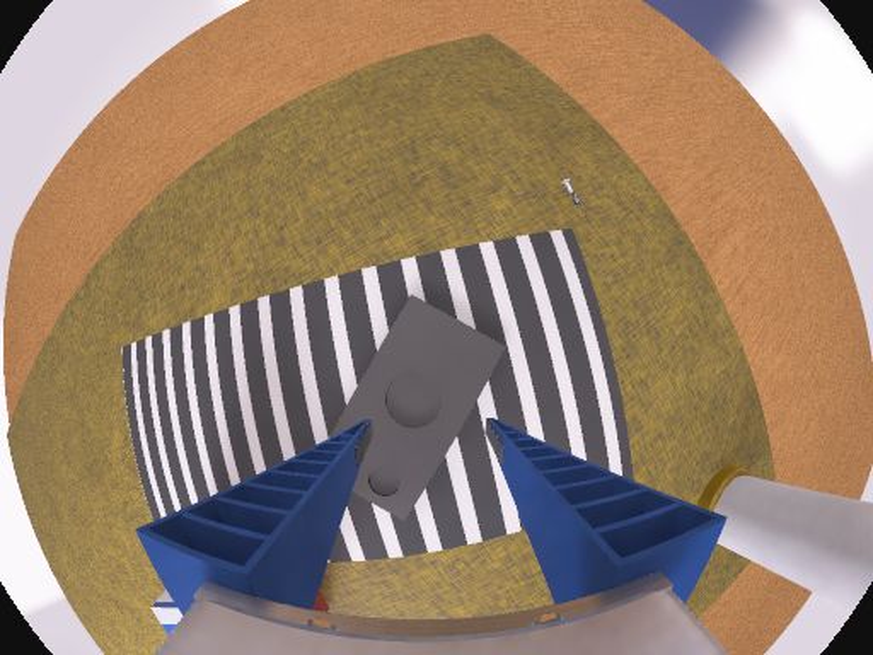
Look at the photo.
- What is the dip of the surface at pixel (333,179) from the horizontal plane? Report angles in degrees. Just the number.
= 0
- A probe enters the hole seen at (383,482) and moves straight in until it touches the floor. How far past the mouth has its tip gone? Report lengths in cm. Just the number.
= 0.4
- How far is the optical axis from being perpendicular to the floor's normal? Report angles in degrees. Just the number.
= 80
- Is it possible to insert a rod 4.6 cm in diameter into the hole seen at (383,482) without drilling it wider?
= no
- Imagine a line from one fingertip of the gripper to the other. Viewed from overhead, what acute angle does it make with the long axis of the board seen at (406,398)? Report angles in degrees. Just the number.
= 60
